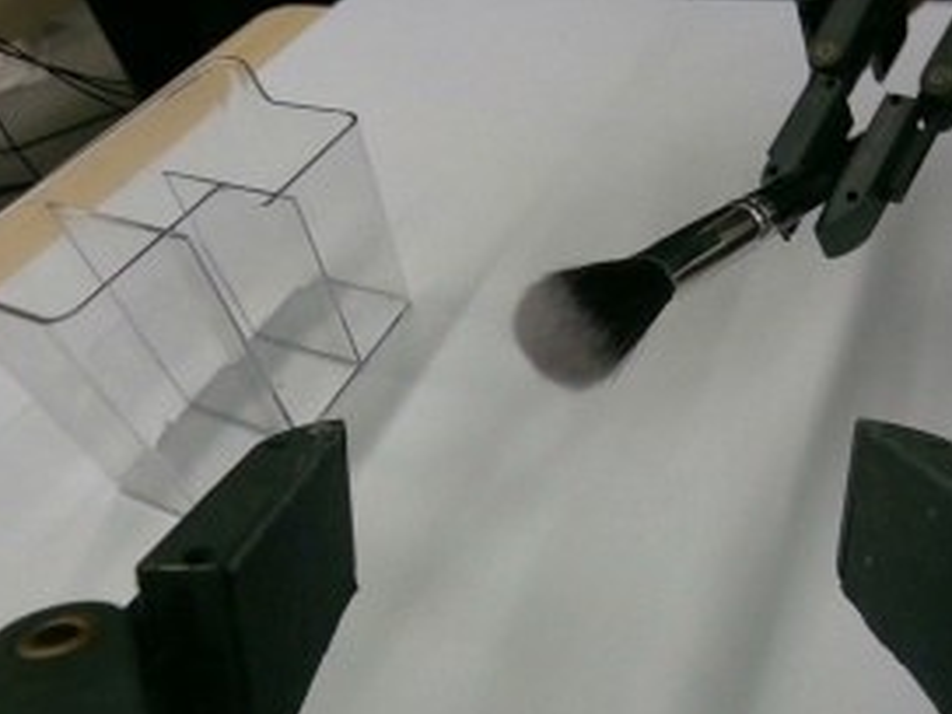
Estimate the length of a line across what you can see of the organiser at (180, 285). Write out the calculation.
Actual span ~ 13.2 cm
Edges: (40, 405), (364, 160)
Apparent span = sqrt((364 - 40)**2 + (405 - 160)**2) = 406 px
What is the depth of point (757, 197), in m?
0.180
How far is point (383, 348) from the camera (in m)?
0.315
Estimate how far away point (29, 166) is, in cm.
179.2
